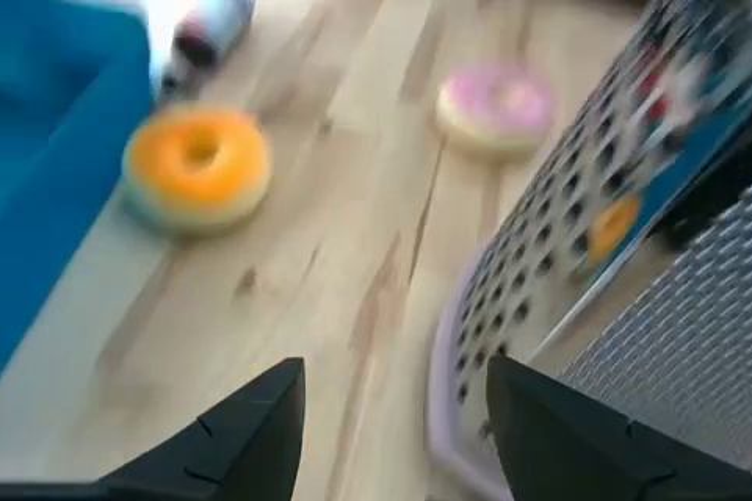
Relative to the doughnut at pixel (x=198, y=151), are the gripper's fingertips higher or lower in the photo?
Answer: lower
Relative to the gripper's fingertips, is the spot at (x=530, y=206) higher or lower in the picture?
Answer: higher
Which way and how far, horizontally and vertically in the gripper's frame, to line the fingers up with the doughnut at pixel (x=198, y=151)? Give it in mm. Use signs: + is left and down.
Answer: (99, -30)
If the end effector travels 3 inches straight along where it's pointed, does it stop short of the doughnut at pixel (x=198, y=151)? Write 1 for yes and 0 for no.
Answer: 1
